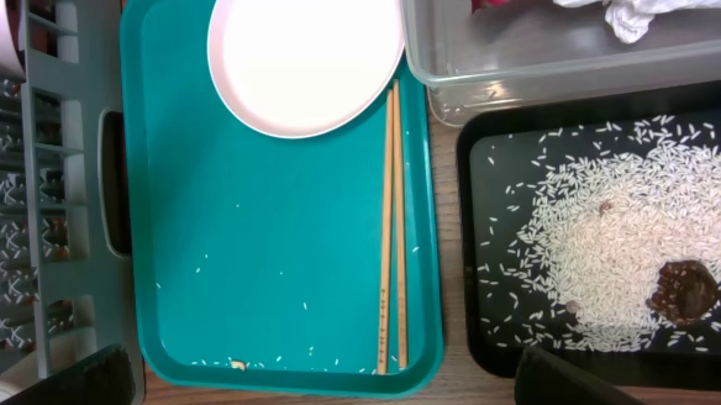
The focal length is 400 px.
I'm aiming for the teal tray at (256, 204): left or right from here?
left
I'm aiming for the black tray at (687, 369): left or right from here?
right
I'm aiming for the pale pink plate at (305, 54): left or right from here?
left
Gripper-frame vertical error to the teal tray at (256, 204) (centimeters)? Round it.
down: 7 cm
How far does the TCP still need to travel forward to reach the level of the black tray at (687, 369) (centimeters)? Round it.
approx. 13 cm
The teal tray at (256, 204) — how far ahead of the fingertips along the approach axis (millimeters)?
approx. 279 mm
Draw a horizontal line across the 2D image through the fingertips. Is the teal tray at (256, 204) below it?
no
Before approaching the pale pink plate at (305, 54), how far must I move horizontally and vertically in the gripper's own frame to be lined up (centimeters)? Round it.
left: 2 cm, then up: 6 cm
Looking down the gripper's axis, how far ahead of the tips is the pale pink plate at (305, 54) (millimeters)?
approx. 318 mm
